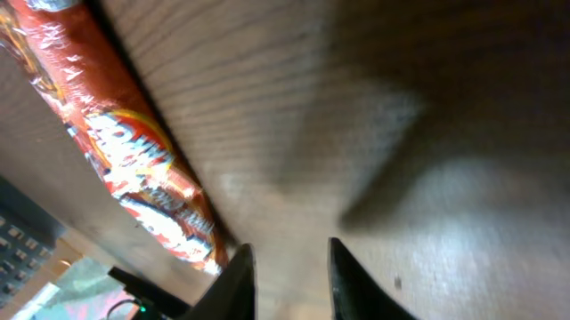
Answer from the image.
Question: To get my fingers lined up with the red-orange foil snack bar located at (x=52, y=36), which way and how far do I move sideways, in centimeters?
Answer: left 6.3 centimeters

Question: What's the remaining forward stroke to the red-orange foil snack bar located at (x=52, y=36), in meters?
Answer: 0.013 meters

